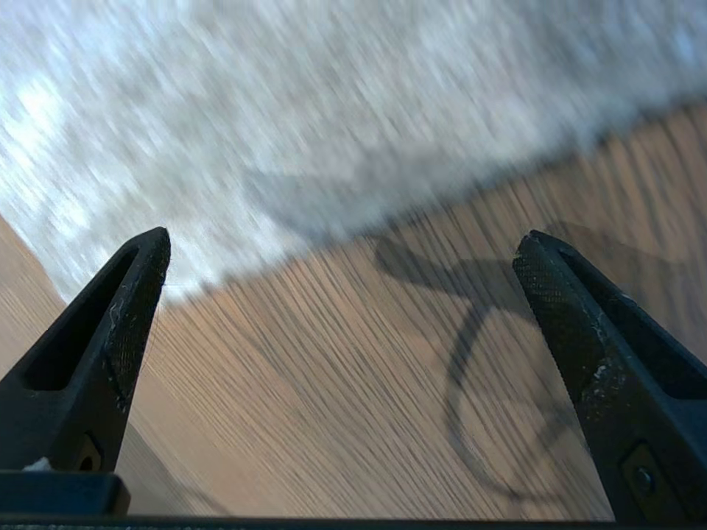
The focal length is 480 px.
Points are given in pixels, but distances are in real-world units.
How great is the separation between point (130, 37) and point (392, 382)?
0.495ft

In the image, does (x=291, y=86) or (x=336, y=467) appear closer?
(x=291, y=86)

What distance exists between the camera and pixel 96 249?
208mm

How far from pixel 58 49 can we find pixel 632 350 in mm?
189

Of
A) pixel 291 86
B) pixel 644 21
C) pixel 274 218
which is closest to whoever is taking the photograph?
pixel 644 21

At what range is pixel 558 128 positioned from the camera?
4.51 inches

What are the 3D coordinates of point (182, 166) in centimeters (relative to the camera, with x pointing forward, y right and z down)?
(16.1, -6.0, -3.4)

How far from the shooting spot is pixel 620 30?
3.96 inches

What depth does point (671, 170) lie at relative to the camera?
117 millimetres

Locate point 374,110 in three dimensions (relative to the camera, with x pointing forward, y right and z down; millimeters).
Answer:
(126, 5, -41)

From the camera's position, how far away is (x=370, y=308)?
172mm

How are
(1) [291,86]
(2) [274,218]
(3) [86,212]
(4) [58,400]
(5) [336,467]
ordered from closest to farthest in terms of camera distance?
(4) [58,400], (1) [291,86], (2) [274,218], (3) [86,212], (5) [336,467]

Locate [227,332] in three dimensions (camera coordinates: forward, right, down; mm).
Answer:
(211, -58, 31)

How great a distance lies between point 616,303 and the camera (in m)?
0.094

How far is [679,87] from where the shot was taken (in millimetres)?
103

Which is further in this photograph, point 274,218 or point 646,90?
point 274,218

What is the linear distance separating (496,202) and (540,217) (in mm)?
12

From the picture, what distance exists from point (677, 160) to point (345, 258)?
0.094m

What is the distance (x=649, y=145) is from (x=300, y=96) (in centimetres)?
8.7

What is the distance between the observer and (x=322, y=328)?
187 mm

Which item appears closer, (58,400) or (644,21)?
(58,400)

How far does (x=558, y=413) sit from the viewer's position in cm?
16.4

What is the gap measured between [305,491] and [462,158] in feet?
0.667
